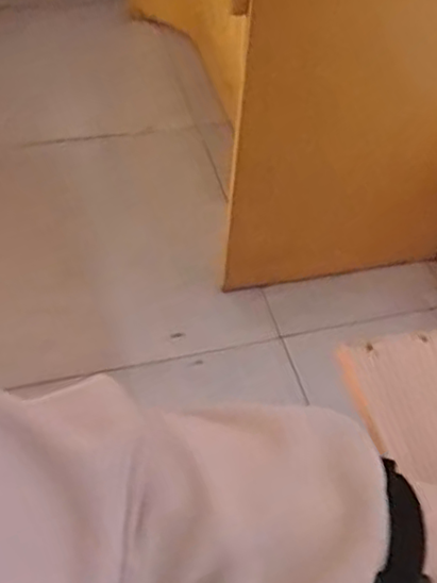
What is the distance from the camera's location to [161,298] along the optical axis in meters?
1.164

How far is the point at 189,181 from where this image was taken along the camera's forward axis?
1.496 metres

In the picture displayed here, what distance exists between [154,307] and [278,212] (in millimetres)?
254

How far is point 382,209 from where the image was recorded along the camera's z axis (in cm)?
114.5

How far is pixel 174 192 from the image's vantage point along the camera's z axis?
1490 millimetres

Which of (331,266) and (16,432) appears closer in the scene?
(16,432)

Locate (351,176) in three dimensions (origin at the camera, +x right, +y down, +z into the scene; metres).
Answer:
(0.213, -0.185, 1.105)

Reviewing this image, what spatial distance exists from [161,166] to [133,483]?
123.9 centimetres

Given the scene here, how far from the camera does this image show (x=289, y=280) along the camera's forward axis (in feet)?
3.926

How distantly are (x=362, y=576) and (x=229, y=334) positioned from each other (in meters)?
0.821

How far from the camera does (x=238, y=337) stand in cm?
114.4

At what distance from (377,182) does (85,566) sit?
3.059 feet

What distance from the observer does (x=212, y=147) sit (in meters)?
1.513

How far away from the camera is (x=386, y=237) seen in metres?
1.175

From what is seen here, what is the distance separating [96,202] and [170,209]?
156 mm

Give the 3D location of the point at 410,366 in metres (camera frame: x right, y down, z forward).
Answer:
(0.150, 0.058, 0.544)

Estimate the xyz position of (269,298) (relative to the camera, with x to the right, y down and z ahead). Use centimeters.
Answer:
(8.7, 1.0, 117.7)

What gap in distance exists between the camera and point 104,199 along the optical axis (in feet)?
4.787

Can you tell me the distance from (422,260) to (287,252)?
0.252 metres
